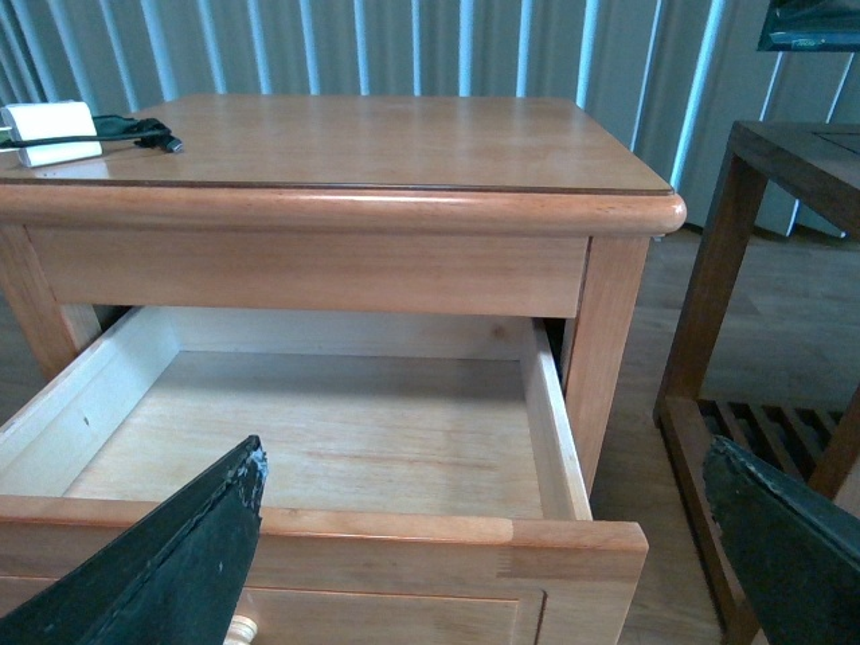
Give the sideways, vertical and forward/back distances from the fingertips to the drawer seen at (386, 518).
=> 1.1 inches to the left / 4.6 inches down / 3.3 inches forward
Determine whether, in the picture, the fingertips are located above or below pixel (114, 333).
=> below
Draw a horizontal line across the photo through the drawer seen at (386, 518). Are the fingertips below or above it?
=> above
